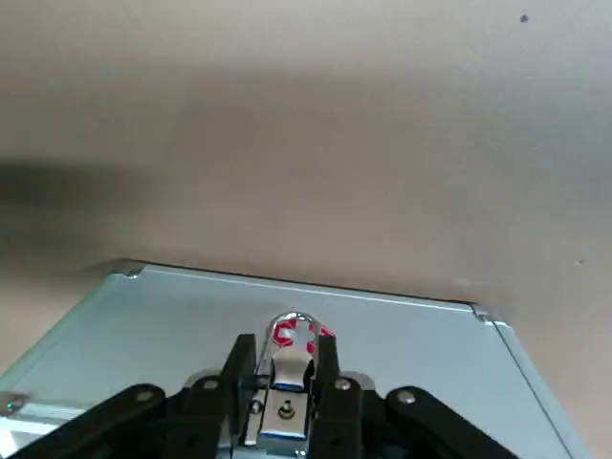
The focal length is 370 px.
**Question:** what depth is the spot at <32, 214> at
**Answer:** ~235mm.

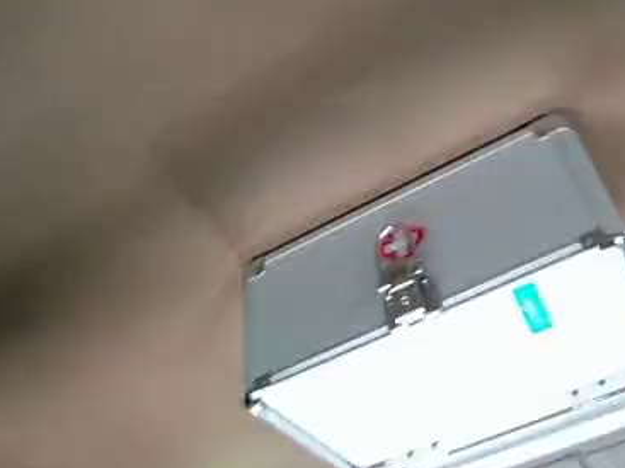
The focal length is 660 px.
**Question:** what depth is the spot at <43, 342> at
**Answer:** ~540mm.

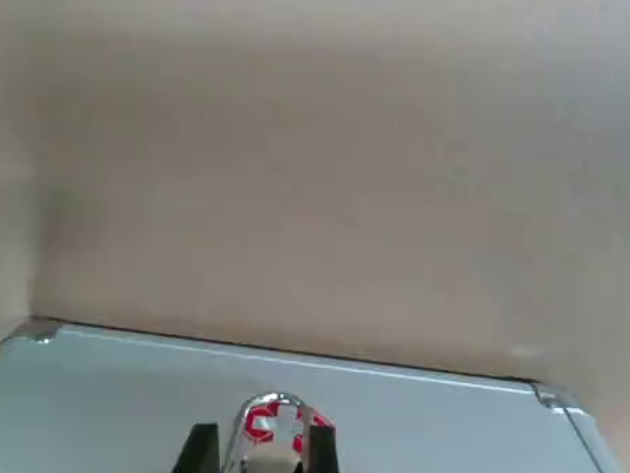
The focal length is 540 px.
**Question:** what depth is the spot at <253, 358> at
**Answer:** ~219mm.

